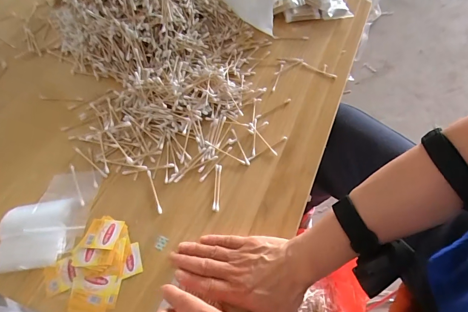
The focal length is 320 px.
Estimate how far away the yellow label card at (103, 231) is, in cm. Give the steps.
Opposite edges: (79, 245), (124, 221)
True size ~ 6.7 cm
Apparent size = sqrt((124 - 79)**2 + (245 - 221)**2) = 51 px
Depth = focal length * true size / apparent size = 320 * 6.7 / 51 = 42.0 cm
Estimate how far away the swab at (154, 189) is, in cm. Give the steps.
Opposite edges: (147, 170), (160, 214)
True size ~ 6.7 cm
Apparent size = sqrt((160 - 147)**2 + (214 - 170)**2) = 46 px
Depth = focal length * true size / apparent size = 320 * 6.7 / 46 = 46.6 cm
